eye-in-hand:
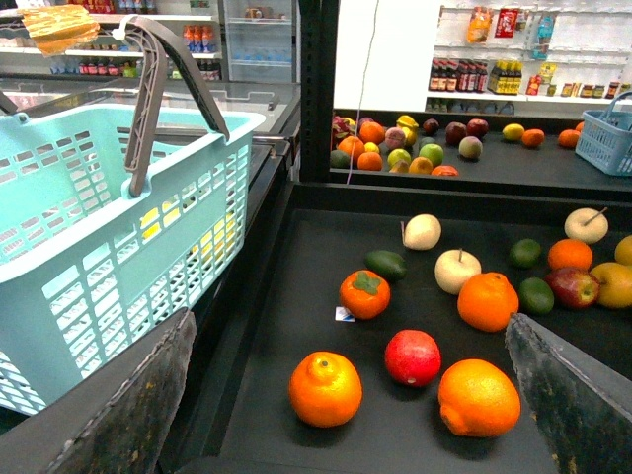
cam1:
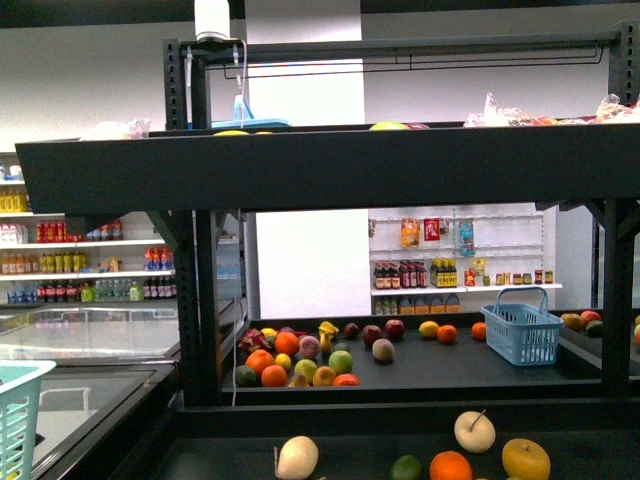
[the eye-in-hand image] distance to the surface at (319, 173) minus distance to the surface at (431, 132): -60.9 cm
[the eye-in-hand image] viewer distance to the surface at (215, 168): 41.4 cm
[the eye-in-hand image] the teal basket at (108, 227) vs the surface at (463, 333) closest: The teal basket at (108, 227)
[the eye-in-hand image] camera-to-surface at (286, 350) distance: 62.3 cm
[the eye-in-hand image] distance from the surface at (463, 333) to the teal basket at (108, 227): 58.0 cm
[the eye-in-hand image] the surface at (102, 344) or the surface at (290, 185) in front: The surface at (102, 344)
